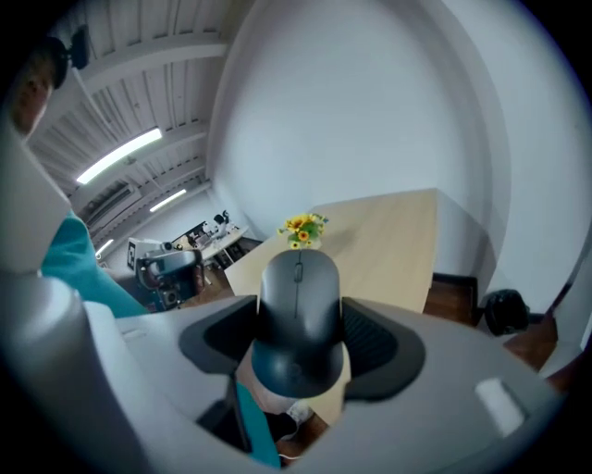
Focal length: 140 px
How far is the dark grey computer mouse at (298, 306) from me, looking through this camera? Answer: 0.08 m
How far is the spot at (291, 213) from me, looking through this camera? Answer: 1.79 m
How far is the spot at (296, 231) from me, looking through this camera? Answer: 0.53 m
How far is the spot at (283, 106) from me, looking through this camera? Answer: 0.94 m
